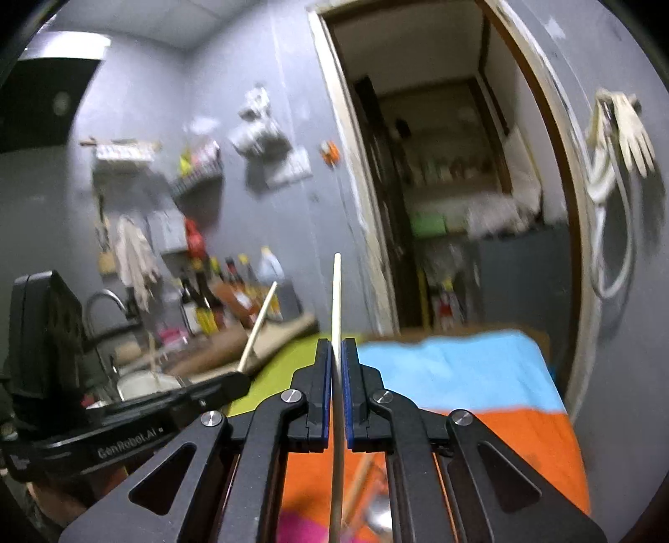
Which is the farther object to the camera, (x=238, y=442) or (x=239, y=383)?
(x=239, y=383)

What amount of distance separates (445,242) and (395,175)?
0.673m

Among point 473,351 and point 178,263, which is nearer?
point 473,351

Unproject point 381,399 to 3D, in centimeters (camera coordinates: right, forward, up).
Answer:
(1.6, 7.5, -3.9)

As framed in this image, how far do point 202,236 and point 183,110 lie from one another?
0.695 m

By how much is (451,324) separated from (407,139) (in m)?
1.427

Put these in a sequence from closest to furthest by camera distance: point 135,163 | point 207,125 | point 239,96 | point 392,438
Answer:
1. point 392,438
2. point 135,163
3. point 239,96
4. point 207,125

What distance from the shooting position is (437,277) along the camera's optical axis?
187.9 centimetres

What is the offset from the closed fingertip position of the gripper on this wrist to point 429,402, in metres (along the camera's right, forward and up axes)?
(0.131, 0.173, -0.130)

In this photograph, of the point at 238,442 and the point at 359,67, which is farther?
the point at 359,67

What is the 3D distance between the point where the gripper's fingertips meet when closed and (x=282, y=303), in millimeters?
692

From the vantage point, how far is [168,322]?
0.862 meters

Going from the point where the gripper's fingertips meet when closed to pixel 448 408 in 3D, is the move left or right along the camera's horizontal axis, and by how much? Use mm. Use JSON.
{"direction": "right", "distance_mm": 149}

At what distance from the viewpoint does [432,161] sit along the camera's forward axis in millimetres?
1722

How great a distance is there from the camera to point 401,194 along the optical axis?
1471 mm

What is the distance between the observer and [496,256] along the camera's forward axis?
0.901 metres

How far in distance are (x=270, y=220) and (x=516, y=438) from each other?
2.890ft

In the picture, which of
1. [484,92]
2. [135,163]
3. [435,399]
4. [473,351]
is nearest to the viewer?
[435,399]

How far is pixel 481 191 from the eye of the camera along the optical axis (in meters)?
1.625

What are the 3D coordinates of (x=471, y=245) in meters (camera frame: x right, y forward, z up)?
(0.650, 1.067, 0.156)

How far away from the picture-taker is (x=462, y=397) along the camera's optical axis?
0.940 ft

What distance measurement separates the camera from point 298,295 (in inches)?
34.81

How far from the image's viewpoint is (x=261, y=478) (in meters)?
0.044

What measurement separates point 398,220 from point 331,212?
0.799 m

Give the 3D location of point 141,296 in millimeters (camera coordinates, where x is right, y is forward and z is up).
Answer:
(-677, 729, -62)

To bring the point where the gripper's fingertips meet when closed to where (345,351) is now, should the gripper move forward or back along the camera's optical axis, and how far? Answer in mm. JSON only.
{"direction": "back", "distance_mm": 19}

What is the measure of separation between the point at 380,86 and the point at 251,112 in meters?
1.520
